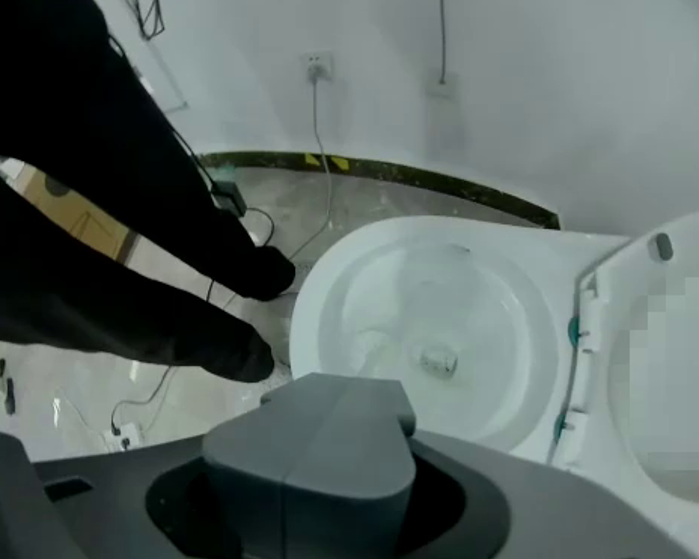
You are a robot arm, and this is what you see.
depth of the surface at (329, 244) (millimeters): 785
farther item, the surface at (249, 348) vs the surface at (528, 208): surface at (528, 208)
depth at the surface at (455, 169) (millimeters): 747
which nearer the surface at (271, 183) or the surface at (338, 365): surface at (338, 365)
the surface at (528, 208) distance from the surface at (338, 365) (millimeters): 960
